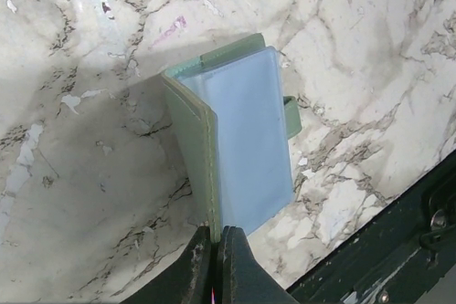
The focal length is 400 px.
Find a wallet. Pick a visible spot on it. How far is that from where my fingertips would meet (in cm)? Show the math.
Where the fingertips would meet: pixel (221, 235), depth ≈ 14.9 cm
Wallet: pixel (235, 117), depth ≈ 20.7 cm
Forward = object depth − fingertip depth = 20.7 − 14.9 = 5.8 cm
Right of the fingertips ≈ 0.5 cm
Down from the fingertips ≈ -5.4 cm
Distance = √(forward² + right² + down²) = √(5.8² + 0.5² + (-5.4)²) = 7.9 cm
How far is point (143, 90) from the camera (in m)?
0.20
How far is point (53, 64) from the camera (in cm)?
17.4
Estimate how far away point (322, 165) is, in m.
0.29
